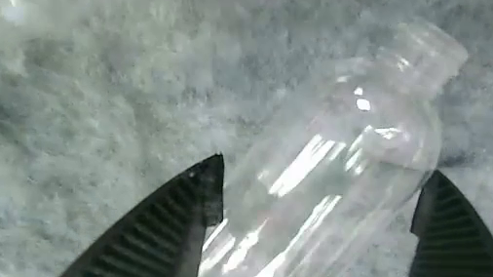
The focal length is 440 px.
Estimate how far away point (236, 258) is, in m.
0.16
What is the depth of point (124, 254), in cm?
9.4
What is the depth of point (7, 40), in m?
0.14
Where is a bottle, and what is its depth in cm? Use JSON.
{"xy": [280, 254], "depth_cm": 15.9}
